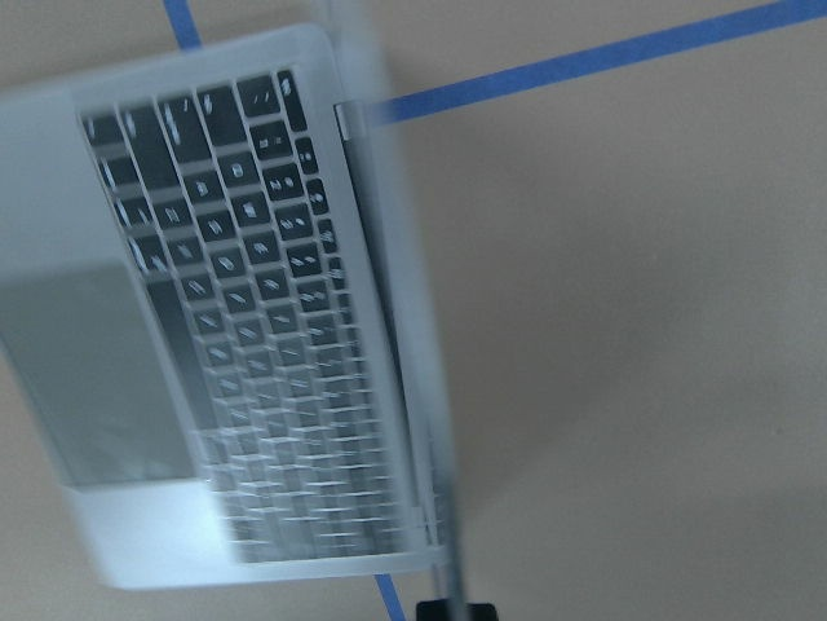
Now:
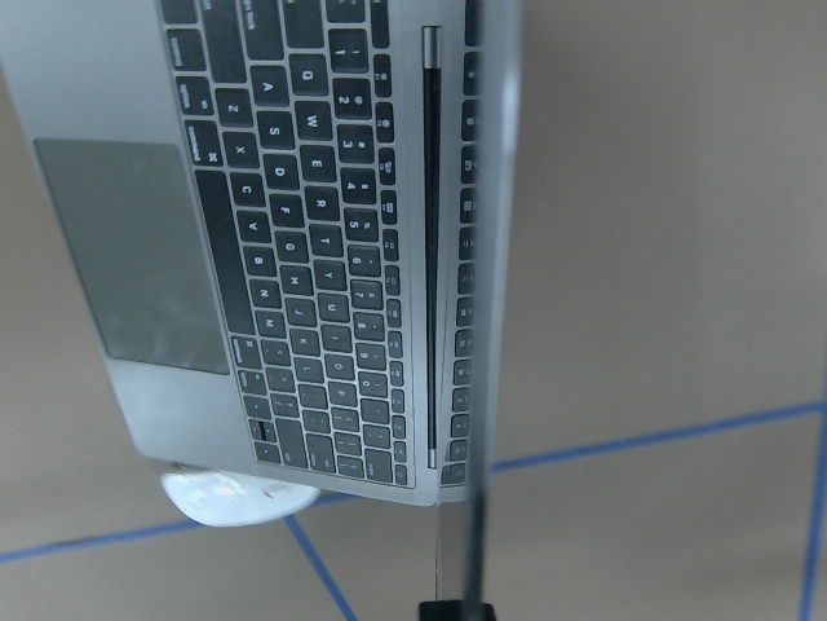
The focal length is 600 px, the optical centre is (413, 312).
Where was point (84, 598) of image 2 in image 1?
out of view
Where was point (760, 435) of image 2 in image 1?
out of view
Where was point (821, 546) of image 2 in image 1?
out of view
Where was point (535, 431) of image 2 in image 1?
out of view
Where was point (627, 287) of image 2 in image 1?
out of view
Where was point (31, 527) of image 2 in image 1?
out of view
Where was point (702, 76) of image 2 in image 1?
out of view
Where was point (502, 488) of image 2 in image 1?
out of view
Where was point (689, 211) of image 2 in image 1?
out of view
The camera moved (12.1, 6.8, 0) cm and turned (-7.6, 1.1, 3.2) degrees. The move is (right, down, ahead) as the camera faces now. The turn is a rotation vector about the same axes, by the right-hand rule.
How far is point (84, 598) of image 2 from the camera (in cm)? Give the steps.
Same point in image 1: out of view, so can't triangulate
Depth by eye ≈ 50.6 cm
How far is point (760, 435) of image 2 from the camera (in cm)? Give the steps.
Same point in image 1: out of view, so can't triangulate
Depth by eye ≈ 41.9 cm
